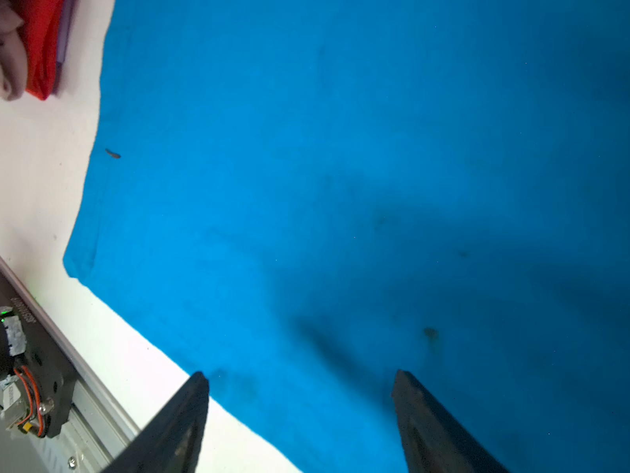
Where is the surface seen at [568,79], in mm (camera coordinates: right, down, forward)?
(78, -46, 87)

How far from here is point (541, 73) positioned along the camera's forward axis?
0.09 metres

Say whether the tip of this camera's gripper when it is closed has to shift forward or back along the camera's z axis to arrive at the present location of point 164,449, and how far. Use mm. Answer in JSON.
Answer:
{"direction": "back", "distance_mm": 32}

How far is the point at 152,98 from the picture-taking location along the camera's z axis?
160 millimetres

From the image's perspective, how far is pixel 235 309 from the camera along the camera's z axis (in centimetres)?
14.3

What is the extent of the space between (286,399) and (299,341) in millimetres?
30

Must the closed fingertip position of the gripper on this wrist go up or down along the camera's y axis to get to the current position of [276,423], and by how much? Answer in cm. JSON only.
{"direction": "down", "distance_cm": 4.1}

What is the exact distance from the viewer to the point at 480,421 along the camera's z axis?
0.10 m

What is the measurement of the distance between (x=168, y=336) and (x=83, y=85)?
0.19 meters

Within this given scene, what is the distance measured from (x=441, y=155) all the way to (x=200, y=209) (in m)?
0.12

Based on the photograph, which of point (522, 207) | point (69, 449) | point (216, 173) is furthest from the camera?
point (69, 449)

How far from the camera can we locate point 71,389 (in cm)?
22.1

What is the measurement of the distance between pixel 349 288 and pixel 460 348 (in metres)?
0.05

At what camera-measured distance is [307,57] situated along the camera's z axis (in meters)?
0.12

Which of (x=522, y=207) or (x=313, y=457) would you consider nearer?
(x=522, y=207)

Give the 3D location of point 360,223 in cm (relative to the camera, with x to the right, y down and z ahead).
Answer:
(1.9, -0.5, 11.4)

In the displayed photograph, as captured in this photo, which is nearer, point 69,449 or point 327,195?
point 327,195

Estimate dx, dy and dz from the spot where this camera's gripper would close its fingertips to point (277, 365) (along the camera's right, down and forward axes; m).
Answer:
(-0.012, 0.012, 0.041)

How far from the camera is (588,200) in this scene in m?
0.09

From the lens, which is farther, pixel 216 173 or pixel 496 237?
pixel 216 173

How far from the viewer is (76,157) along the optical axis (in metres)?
0.20

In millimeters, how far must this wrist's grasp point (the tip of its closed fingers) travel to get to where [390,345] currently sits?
43

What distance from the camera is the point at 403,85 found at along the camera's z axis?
10.4 cm

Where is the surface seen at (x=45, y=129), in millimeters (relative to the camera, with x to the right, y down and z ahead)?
(-244, -90, 223)

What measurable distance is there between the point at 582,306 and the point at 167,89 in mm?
212

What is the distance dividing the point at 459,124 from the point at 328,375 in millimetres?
112

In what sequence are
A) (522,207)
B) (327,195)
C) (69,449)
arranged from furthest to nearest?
(69,449)
(327,195)
(522,207)
